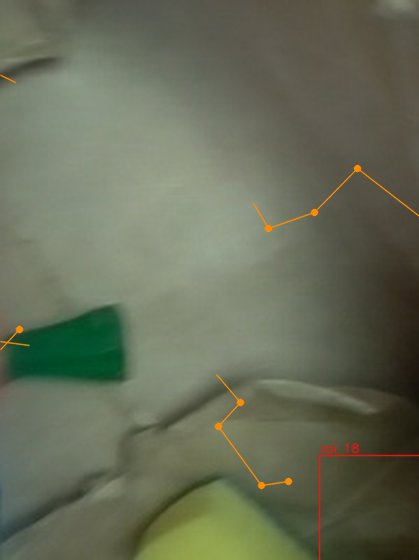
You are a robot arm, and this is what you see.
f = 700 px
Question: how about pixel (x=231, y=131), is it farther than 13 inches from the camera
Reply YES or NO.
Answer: NO

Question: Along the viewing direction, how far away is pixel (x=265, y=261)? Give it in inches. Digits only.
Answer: 7.5

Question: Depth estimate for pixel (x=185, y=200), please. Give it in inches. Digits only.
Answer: 7.3

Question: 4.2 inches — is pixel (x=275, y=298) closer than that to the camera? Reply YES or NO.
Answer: NO

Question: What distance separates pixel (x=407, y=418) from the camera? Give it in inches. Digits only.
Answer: 7.7

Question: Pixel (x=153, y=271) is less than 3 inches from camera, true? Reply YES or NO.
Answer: NO

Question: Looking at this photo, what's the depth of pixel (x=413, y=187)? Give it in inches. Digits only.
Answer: 6.8

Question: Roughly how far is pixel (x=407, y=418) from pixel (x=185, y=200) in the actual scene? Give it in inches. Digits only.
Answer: 3.3

